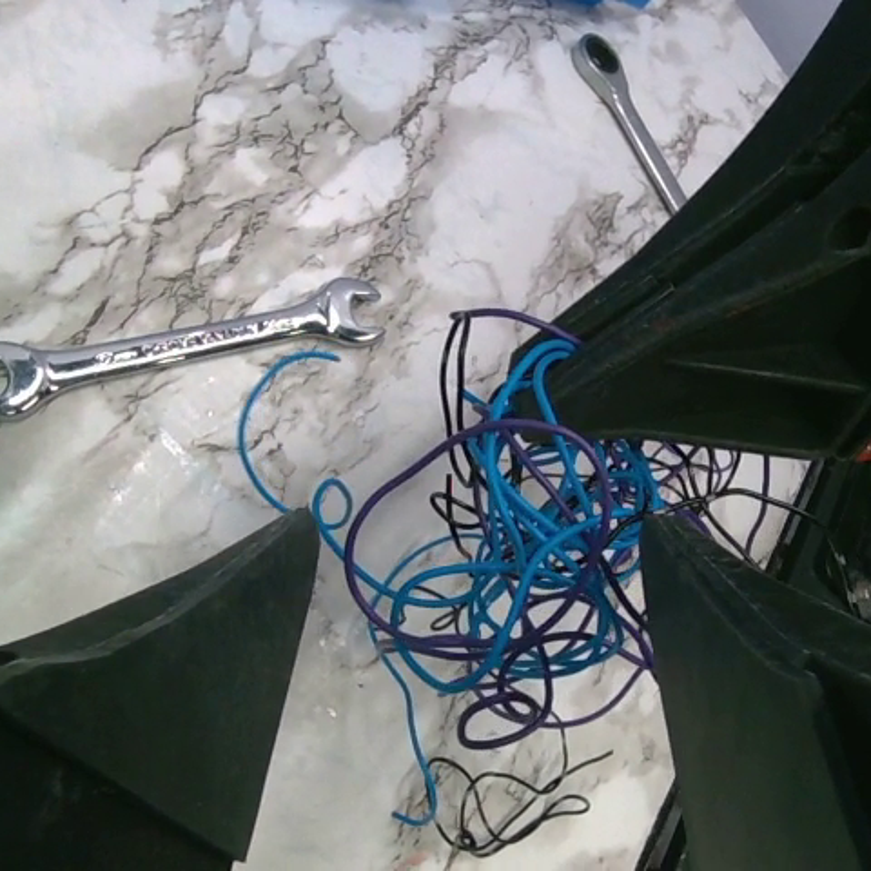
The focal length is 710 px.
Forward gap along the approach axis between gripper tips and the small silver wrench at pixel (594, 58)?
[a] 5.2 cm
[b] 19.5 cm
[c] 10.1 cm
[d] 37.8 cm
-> d
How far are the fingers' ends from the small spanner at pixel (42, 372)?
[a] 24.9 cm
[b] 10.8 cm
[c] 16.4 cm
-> c
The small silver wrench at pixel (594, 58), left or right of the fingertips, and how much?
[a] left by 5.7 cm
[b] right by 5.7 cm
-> b
